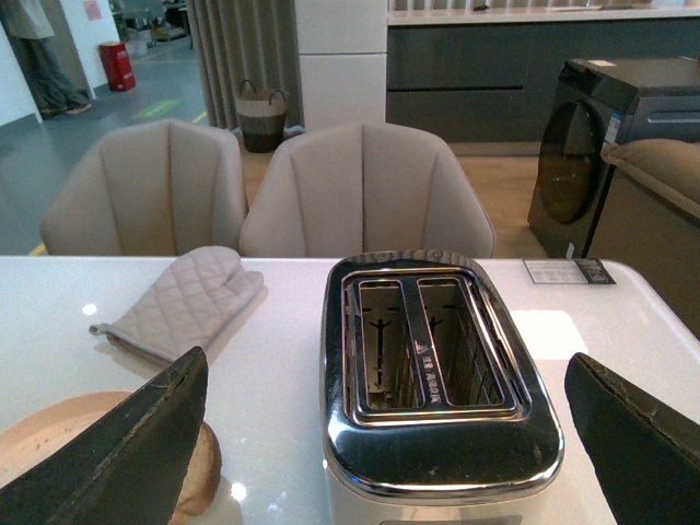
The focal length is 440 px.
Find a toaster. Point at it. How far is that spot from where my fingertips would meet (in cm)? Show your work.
Where the fingertips would meet: pixel (384, 365), depth ≈ 10.0 cm
Toaster: pixel (438, 438), depth ≈ 26.3 cm
Ahead = object depth - fingertip depth = 26.3 - 10.0 = 16.3 cm
Right of the fingertips ≈ 4.5 cm
Down from the fingertips ≈ 8.1 cm
Straight-line distance = √(ahead² + right² + down²) = √(16.3² + 4.5² + 8.1²) = 18.7 cm
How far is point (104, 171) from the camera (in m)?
0.957
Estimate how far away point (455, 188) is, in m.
0.874
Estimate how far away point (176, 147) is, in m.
0.956
